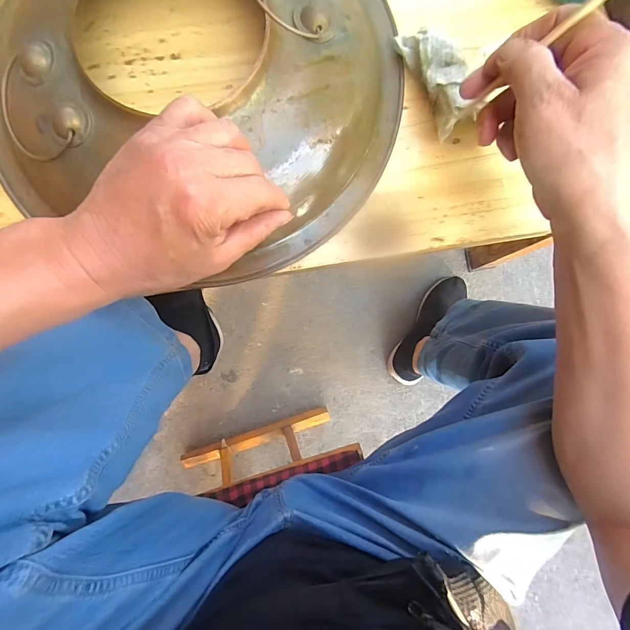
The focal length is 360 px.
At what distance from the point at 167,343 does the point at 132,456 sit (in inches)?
5.16

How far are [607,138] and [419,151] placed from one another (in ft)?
0.499

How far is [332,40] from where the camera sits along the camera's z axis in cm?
28.9

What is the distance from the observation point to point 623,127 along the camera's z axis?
0.195 metres

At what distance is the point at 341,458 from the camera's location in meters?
0.468

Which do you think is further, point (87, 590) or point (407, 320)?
point (407, 320)

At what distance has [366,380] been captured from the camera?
77.8 cm

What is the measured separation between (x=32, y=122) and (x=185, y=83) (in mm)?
126

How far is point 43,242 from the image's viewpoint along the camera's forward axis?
0.190 meters

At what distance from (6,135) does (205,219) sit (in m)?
0.249

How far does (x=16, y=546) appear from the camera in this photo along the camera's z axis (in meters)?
0.169

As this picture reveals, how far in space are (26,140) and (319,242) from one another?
247 mm

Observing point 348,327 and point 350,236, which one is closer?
point 350,236

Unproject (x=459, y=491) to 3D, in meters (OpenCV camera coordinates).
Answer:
(0.136, 0.166, 0.337)

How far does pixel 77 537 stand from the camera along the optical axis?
202mm

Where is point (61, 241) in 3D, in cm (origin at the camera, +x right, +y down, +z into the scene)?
(-13.5, -3.9, 19.1)

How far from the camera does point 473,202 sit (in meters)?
0.320

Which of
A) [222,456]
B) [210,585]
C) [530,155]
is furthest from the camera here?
[222,456]

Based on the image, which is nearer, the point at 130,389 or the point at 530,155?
the point at 530,155

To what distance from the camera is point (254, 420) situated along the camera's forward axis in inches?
30.25

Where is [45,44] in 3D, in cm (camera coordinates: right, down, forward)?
(-20.8, -20.9, 27.7)

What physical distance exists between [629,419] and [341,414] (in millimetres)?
577

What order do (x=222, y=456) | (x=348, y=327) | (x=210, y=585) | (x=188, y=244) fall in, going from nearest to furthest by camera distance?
(x=188, y=244) → (x=210, y=585) → (x=222, y=456) → (x=348, y=327)
